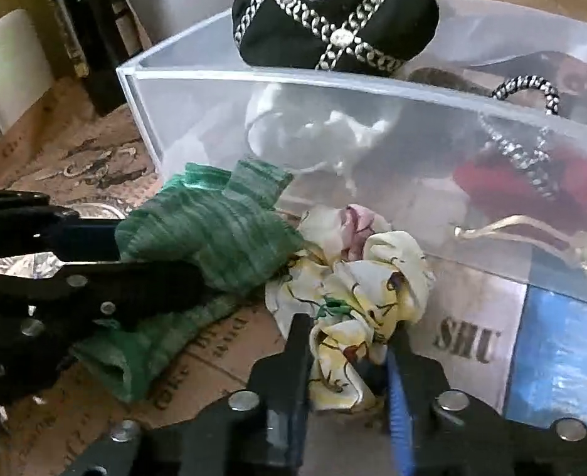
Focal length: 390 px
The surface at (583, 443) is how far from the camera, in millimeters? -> 54 mm.
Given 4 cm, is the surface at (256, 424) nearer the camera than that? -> No.
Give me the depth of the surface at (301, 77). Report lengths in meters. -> 0.118 m.
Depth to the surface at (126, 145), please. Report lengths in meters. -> 0.270 m.
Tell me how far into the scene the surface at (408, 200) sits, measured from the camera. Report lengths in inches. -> 5.4 in.
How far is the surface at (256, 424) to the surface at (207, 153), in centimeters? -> 13.6 cm.
